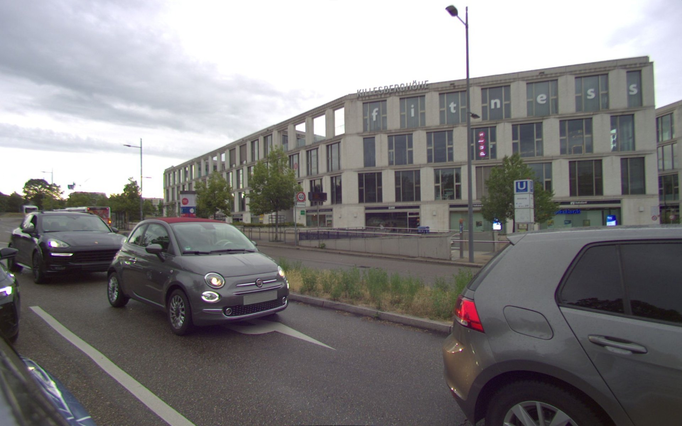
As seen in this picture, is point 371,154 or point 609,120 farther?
point 371,154

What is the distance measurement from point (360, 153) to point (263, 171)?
1836cm

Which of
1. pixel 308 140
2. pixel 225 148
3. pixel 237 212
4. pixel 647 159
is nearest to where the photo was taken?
pixel 647 159

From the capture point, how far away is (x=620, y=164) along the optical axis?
3287 centimetres

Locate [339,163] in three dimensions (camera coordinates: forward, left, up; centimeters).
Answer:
(4239, -40, 558)

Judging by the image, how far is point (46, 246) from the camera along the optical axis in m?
7.84

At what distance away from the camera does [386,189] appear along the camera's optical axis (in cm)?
3936

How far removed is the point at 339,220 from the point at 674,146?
45061 millimetres

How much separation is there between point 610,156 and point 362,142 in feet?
78.3

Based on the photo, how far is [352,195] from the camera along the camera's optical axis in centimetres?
4050

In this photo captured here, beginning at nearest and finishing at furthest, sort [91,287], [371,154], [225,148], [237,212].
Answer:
[91,287], [371,154], [237,212], [225,148]

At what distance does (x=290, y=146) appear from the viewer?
4968 centimetres

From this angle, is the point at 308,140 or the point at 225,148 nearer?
the point at 308,140

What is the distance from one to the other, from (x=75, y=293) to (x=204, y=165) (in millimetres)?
72241

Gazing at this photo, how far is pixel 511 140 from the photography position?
35669 mm

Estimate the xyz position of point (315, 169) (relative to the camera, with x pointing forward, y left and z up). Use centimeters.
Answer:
(4576, 257, 532)

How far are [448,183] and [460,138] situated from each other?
248 inches

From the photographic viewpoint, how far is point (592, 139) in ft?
111

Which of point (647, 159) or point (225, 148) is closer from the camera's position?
point (647, 159)

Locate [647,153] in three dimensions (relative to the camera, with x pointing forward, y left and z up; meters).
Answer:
(32.27, -28.35, 5.16)

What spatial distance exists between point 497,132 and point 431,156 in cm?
684

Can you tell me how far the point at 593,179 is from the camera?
110ft

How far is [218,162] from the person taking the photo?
6864 cm
